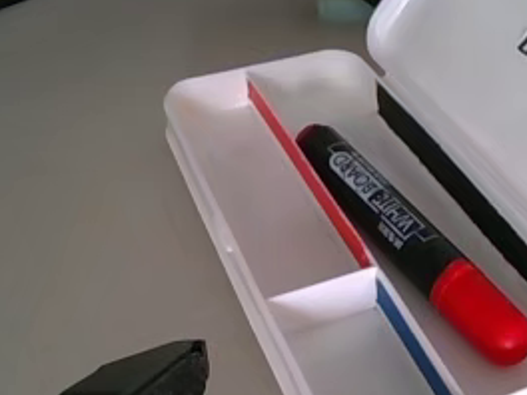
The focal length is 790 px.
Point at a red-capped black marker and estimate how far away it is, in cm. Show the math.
Position in the image: (460, 290)
Edges: (396, 262), (432, 225)
Span in pixels = sqrt((432 - 396)**2 + (262 - 225)**2) = 52 px
Actual span ~ 1.6 cm
Distance = focal length * actual span / span in pixels = 790 * 1.6 / 52 = 24.3 cm
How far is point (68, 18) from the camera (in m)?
0.399
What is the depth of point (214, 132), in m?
0.315
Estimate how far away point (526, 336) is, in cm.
22.6
